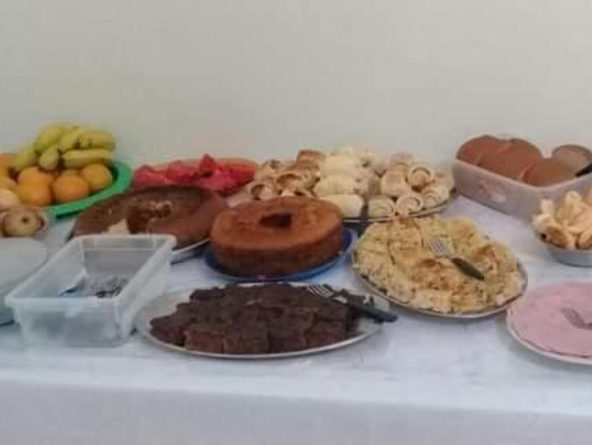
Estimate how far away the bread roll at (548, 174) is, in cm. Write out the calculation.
Endpoints: (522, 181), (573, 168)
Physical size ≈ 8.0 cm
Apparent size = √((573 - 522)² + (181 - 168)²) = 53 px
Focal length ≈ 820 px
Distance = focal length × physical size / apparent size = 820 × 8.0 / 53 = 123.8 cm
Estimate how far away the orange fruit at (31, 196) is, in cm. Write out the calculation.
Endpoints: (16, 194), (51, 194)
Physical size ≈ 5.8 cm
Apparent size = 51 - 16 = 35 px
Distance = focal length × physical size / apparent size = 820 × 5.8 / 35 = 135.9 cm
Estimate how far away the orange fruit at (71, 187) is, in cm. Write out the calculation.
Endpoints: (52, 188), (89, 188)
Physical size ≈ 6.3 cm
Apparent size = 89 - 52 = 37 px
Distance = focal length × physical size / apparent size = 820 × 6.3 / 37 = 139.6 cm
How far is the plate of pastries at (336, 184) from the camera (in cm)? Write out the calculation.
Endpoints: (254, 174), (452, 193)
Physical size ≈ 31.0 cm
Apparent size = √((452 - 254)² + (193 - 174)²) = 199 px
Distance = focal length × physical size / apparent size = 820 × 31.0 / 199 = 127.7 cm
